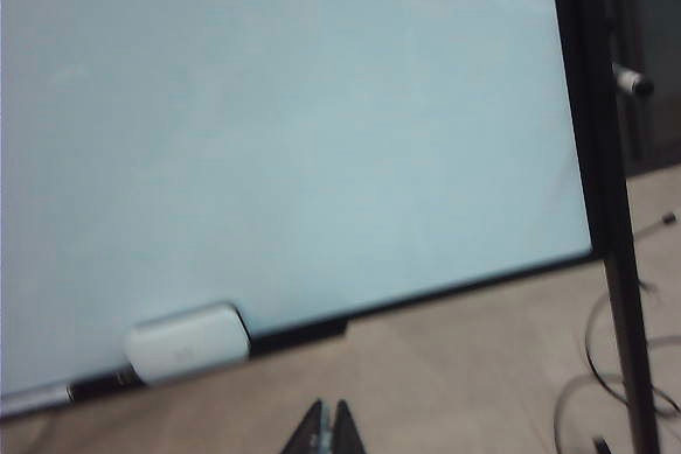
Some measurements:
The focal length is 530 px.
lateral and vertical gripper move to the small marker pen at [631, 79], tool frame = 213 mm right and 66 mm down
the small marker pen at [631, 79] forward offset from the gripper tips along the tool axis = 382 mm
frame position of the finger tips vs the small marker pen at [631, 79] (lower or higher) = lower
